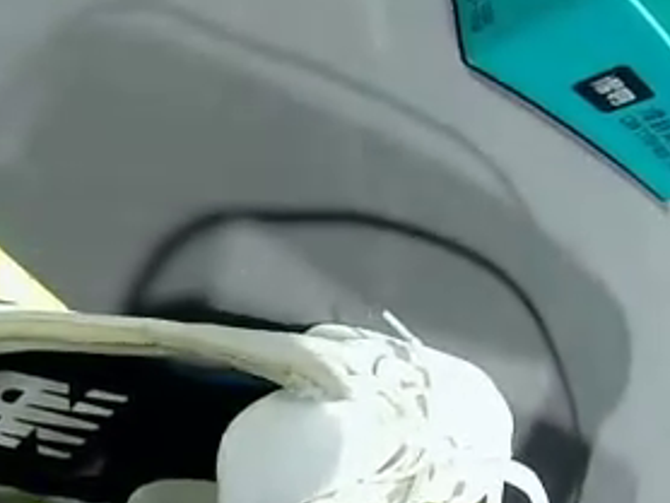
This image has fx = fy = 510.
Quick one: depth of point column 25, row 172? around 8 in
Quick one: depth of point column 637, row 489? around 17 in
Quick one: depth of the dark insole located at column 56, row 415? around 6 in
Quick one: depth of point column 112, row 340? around 5 in
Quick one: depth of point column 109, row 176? around 9 in
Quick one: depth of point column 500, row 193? around 14 in
